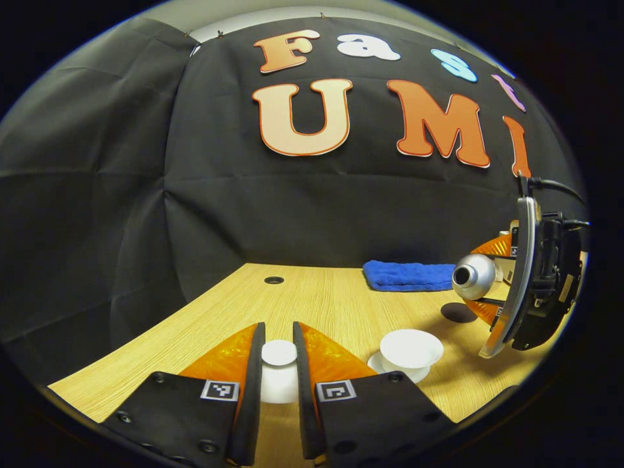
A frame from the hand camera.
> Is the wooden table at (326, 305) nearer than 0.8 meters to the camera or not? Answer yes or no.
Yes
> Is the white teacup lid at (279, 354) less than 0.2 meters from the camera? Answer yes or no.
Yes
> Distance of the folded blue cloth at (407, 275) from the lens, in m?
0.554 meters
